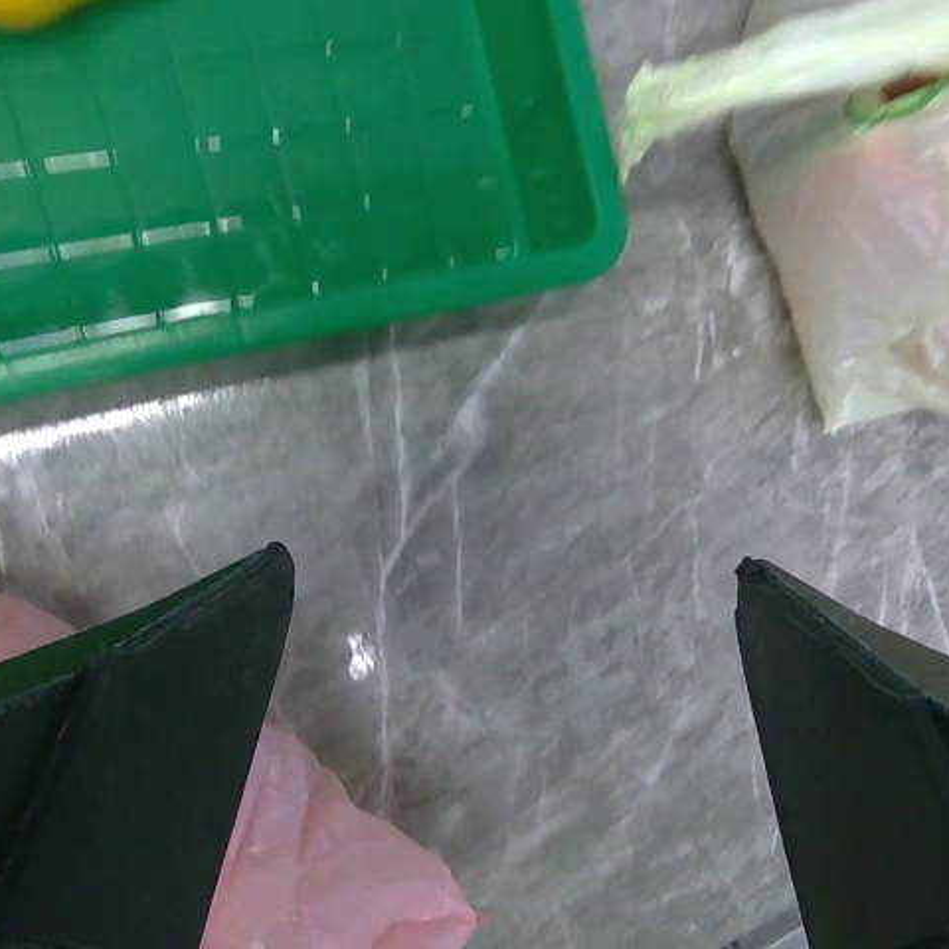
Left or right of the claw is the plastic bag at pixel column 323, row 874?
left
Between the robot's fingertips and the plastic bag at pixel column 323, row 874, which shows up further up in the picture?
the robot's fingertips
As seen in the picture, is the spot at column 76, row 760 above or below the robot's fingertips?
below
